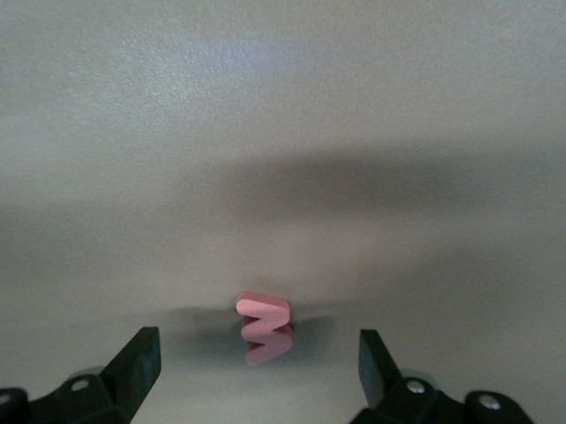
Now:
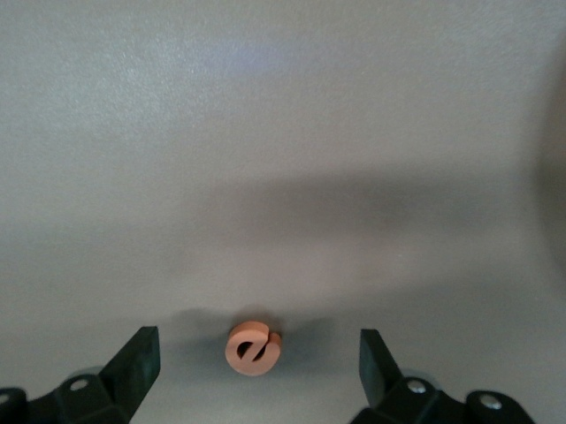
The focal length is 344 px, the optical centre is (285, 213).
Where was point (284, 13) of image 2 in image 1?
[466, 109]
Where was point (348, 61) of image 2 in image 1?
[524, 154]
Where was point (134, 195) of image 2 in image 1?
[302, 275]
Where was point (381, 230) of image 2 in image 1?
[537, 308]
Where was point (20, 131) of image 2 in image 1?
[195, 215]
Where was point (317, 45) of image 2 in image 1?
[496, 139]
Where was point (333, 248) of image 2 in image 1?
[489, 323]
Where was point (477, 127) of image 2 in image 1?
out of view
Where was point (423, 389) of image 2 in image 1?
on the gripper
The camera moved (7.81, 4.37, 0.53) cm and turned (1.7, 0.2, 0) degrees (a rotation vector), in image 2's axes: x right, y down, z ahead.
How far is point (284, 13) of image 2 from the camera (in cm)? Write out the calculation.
Same point in image 1: (466, 109)
Lens distortion: small
Corrected for the turn = (466, 109) rotated by (-1.7, -0.2, 0) degrees = (463, 120)
Parallax in x = 463 - 284 = 179 px
Pixels from centre = 463 - 285 = 178 px
Depth = (focal length · move right - pixels from centre · move ahead) / parallax = (344 · 7.81 - 178 · 0.53) / 179 = (2686.64 - 94.34) / 179 = 2592.3 / 179 = 14.5 cm
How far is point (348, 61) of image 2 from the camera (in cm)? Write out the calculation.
Same point in image 1: (524, 154)
Lens distortion: small
Corrected for the turn = (524, 154) rotated by (-1.7, -0.2, 0) degrees = (521, 165)
Parallax in x = 521 - 348 = 173 px
Pixels from centre = 521 - 285 = 236 px
Depth = (focal length · move right - pixels from centre · move ahead) / parallax = (344 · 7.81 - 236 · 0.53) / 173 = (2686.64 - 125.08) / 173 = 2561.56 / 173 = 14.8 cm
